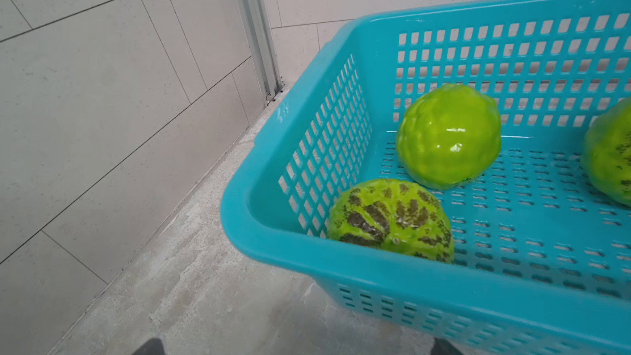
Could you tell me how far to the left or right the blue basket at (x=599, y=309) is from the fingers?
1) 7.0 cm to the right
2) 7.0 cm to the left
1
